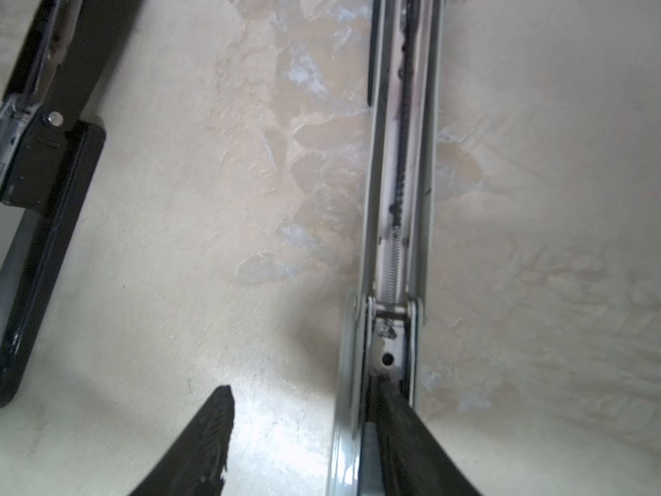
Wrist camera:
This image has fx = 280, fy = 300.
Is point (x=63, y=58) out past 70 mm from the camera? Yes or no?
Yes.
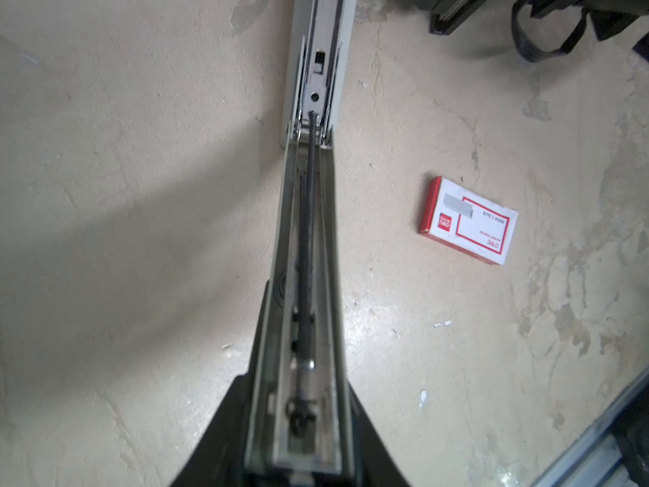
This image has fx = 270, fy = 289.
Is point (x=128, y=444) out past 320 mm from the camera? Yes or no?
No.
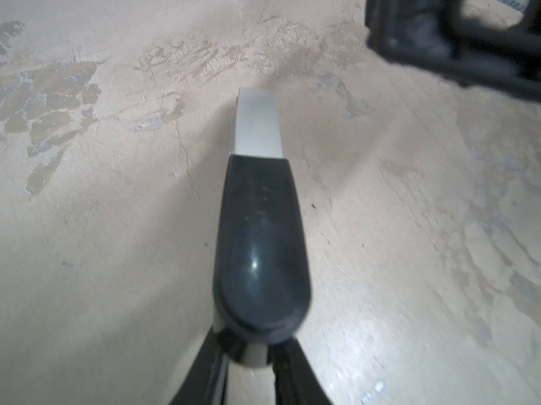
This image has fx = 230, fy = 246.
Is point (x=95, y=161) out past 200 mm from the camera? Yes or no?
No.
